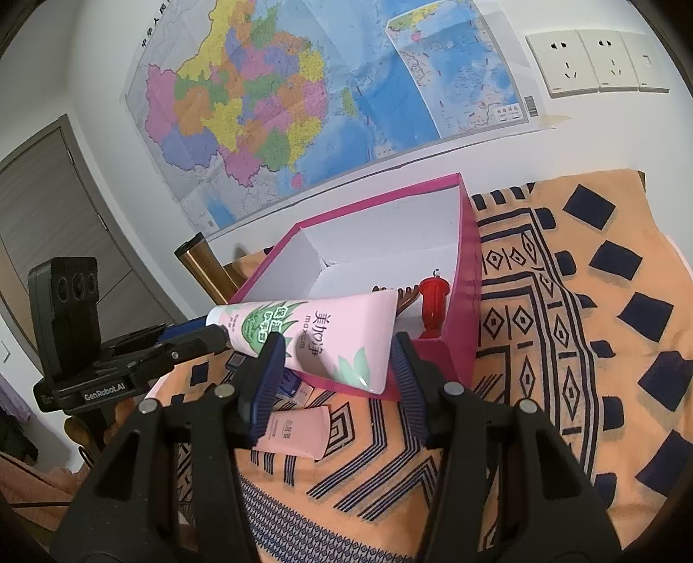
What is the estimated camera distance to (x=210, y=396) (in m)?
0.071

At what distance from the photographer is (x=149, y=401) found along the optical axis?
6.2 cm

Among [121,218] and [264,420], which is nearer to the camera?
[264,420]

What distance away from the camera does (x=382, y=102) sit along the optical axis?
0.321m

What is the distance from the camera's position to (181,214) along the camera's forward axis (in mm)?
784

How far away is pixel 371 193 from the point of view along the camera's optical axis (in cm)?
43.3

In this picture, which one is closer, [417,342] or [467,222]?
[417,342]

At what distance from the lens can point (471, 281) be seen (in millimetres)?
219

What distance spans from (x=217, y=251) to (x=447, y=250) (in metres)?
0.714

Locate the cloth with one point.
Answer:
[563, 347]

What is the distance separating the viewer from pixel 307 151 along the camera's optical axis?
17.00 inches

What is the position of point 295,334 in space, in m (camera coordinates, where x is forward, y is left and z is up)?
(0.139, 0.022, -0.033)

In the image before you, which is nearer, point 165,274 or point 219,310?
point 219,310

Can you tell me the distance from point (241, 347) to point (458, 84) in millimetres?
380

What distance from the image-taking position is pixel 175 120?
513 mm

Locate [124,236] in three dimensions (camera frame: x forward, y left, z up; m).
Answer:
(1.149, 1.195, 0.201)

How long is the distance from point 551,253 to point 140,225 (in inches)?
58.92

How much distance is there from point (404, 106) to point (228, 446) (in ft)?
1.302
